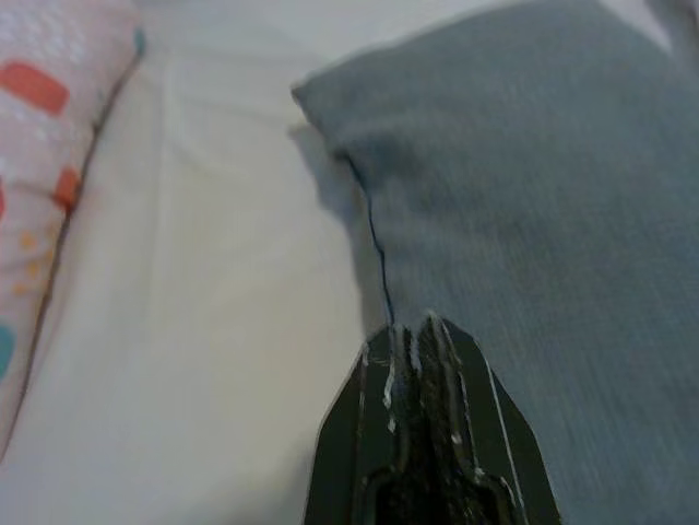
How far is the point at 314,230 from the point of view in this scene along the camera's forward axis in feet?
1.257

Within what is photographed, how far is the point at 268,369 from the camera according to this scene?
12.56 inches

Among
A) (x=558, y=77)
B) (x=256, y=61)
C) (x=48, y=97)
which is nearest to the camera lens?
(x=558, y=77)

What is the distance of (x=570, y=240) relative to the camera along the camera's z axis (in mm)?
203

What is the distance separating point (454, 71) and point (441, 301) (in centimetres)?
15.7

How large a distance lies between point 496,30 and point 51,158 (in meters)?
0.404

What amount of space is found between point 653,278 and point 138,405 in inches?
12.75

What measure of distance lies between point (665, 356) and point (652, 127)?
0.397 feet

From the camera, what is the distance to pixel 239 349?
331mm

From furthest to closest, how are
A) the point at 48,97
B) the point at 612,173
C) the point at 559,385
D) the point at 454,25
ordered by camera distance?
the point at 48,97 > the point at 454,25 > the point at 612,173 > the point at 559,385

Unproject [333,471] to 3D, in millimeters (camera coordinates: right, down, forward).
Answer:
(-3, 31, 66)

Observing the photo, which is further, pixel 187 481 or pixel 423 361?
pixel 187 481

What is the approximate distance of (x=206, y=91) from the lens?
53.8cm

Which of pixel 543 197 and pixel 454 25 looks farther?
pixel 454 25

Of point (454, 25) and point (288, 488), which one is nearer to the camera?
point (288, 488)

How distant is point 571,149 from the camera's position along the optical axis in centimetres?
22.5

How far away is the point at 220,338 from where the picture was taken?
0.339 metres

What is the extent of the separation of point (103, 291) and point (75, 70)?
273 millimetres

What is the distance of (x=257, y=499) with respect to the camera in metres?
0.272

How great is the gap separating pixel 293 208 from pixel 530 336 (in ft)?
0.853

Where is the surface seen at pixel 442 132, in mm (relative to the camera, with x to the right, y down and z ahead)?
(51, -77, 257)

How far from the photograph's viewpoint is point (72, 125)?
1.492 ft

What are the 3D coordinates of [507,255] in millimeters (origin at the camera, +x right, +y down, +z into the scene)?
(72, -5, 210)
